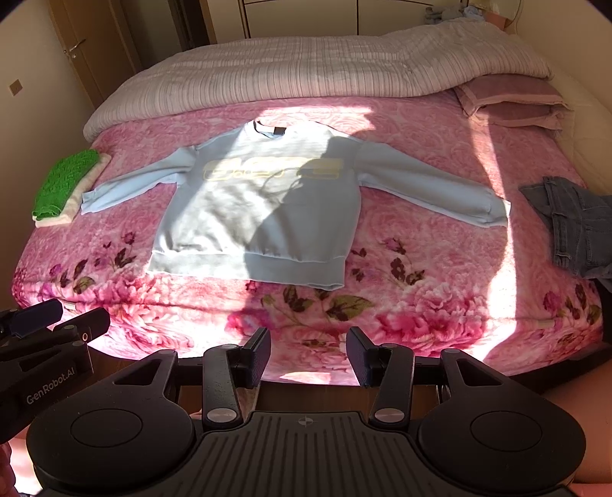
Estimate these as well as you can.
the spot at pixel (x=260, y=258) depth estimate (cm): 53.9
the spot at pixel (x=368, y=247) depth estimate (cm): 54.0
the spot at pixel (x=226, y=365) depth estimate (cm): 8.0
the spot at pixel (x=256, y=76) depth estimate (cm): 84.2
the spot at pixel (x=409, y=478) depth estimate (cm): 3.7
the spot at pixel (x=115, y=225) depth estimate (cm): 64.1
